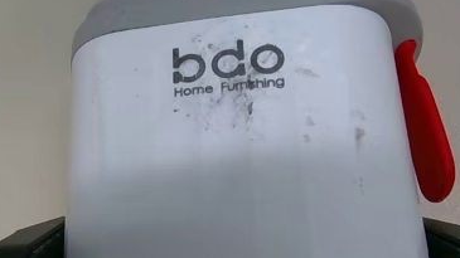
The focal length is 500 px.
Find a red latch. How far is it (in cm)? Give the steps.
Location: (432, 154)
Endpoints: (404, 43), (443, 199)
Apparent size = √((443 - 404)² + (199 - 43)²) = 161 px
True size ≈ 3.2 cm
Distance = focal length · true size / apparent size = 500 · 3.2 / 161 = 9.9 cm
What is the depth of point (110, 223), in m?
0.08
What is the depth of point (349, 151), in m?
0.08
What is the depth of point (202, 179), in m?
0.08
